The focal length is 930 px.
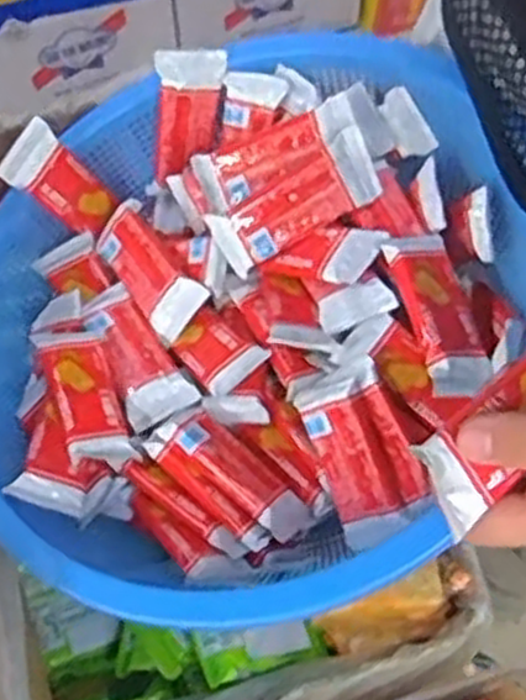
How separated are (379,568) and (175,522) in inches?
5.17

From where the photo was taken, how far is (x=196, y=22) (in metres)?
1.577

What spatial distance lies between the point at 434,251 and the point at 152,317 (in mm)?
166

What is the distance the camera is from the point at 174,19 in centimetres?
156.2

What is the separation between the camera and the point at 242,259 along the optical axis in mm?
531

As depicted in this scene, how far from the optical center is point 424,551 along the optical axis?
16.01 inches

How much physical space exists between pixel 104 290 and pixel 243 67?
159 mm

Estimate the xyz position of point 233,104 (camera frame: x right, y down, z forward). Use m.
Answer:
(-0.018, -0.146, 0.581)

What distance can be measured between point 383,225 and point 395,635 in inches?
9.64

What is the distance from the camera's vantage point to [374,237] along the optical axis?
0.527 m

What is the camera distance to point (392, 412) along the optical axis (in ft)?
1.592

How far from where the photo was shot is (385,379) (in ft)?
1.628

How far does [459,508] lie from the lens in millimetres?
356

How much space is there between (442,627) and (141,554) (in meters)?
0.183

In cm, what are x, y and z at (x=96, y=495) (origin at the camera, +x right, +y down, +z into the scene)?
(-9.2, 8.2, 50.9)

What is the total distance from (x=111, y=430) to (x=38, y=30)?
117.0 cm

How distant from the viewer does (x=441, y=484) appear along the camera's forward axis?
35.6 centimetres

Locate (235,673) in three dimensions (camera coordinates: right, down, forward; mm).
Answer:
(-16, 188, 519)
